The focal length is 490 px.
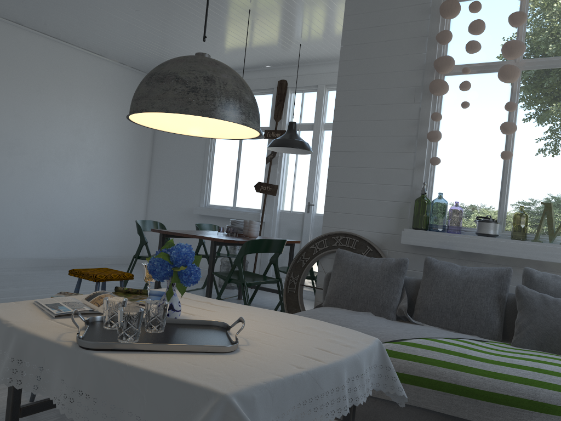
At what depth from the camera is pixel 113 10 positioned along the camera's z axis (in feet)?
20.9

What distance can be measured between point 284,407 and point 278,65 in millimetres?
7134

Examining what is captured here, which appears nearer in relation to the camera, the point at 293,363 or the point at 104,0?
the point at 293,363

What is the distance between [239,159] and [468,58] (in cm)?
490

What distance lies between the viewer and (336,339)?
2149 millimetres

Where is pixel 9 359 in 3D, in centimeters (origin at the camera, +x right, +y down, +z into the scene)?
(-101, 52, 181)

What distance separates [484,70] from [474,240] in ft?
4.75

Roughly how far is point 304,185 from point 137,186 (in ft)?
11.7

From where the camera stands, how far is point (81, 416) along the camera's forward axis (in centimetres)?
161

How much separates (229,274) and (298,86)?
13.7 ft

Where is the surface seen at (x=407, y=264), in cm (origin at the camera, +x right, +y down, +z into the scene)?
(99, 35, 379)

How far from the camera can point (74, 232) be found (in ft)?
27.4

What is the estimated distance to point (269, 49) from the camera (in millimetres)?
7239

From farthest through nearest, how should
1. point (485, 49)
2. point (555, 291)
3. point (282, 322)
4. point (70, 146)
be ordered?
1. point (70, 146)
2. point (485, 49)
3. point (555, 291)
4. point (282, 322)

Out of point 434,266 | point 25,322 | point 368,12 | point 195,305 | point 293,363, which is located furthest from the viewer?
point 368,12

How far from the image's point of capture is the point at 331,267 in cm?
471

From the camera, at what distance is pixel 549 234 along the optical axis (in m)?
3.63

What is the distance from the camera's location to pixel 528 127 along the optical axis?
388cm

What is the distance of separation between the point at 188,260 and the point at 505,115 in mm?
3098

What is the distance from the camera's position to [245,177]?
8.39m

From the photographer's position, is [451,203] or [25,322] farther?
[451,203]

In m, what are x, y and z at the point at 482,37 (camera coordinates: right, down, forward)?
(1.71, -1.54, 4.11)

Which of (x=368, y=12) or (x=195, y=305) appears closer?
(x=195, y=305)
